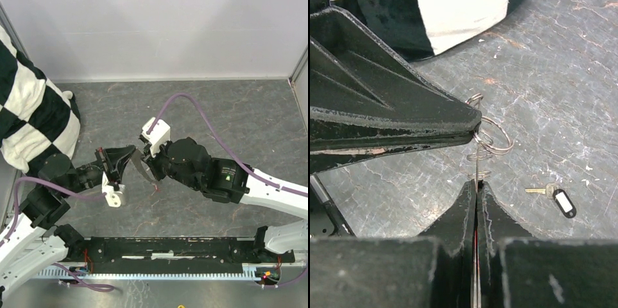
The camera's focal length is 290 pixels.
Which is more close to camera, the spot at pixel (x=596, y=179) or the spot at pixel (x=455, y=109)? The spot at pixel (x=455, y=109).
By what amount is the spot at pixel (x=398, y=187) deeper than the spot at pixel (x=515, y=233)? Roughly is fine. Approximately 38 cm.
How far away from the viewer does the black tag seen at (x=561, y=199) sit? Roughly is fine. Approximately 43 cm.
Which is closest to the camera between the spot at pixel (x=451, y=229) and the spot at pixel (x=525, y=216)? The spot at pixel (x=451, y=229).
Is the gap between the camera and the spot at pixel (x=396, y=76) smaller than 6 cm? No.
